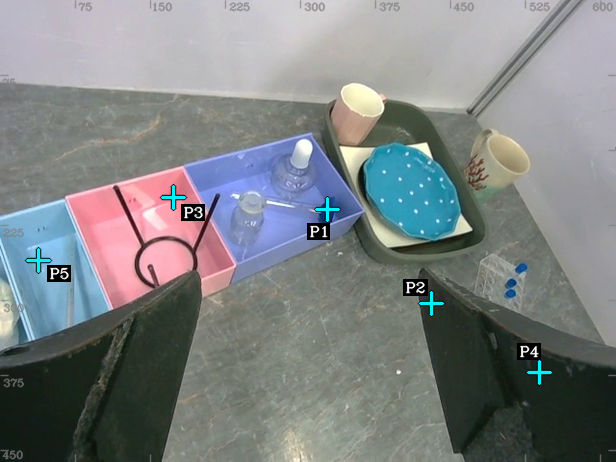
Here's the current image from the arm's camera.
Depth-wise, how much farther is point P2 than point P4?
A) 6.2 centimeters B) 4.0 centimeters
A) 6.2 centimeters
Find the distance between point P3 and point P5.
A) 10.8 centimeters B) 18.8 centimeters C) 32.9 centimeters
B) 18.8 centimeters
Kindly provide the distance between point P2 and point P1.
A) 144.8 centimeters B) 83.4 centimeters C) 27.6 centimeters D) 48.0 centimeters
D) 48.0 centimeters
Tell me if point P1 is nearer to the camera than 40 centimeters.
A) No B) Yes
A) No
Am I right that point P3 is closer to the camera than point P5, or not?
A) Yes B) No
B) No
